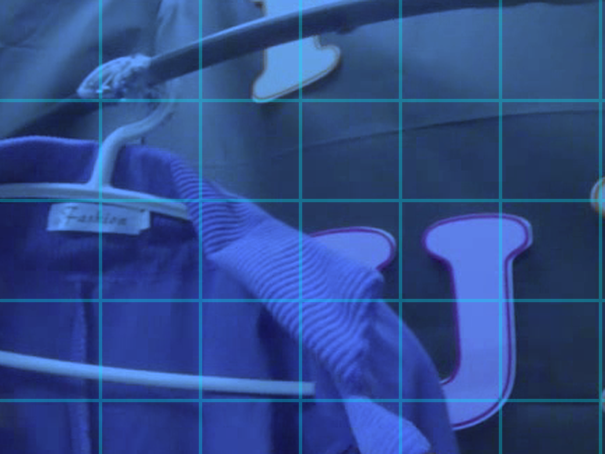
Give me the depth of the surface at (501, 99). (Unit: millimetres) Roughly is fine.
Around 466 mm
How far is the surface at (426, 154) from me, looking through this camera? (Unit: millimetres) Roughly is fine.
Around 506 mm
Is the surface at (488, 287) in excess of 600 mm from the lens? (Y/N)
N
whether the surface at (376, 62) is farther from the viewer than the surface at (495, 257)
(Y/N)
Y
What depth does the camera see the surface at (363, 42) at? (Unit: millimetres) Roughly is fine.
Around 593 mm
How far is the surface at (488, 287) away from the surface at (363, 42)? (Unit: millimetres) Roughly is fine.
Around 423 mm
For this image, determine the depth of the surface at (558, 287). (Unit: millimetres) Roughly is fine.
Around 395 mm
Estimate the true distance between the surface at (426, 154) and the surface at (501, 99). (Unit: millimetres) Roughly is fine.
Around 117 mm
